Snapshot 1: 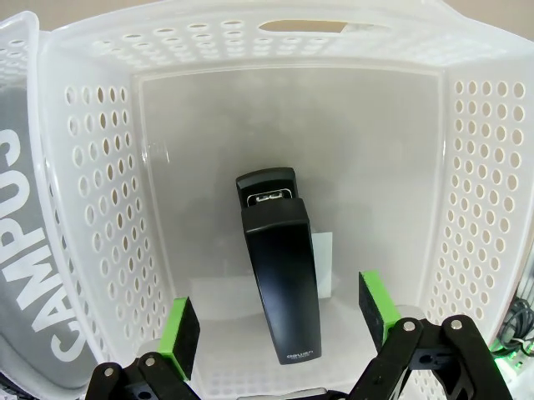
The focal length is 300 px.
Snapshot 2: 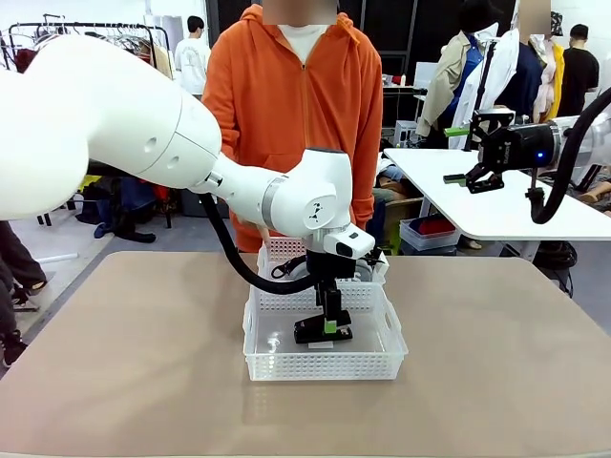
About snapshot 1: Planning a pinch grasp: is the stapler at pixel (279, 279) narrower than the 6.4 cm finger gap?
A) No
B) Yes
B)
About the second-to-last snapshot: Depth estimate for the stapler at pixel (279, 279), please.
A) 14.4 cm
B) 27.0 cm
A)
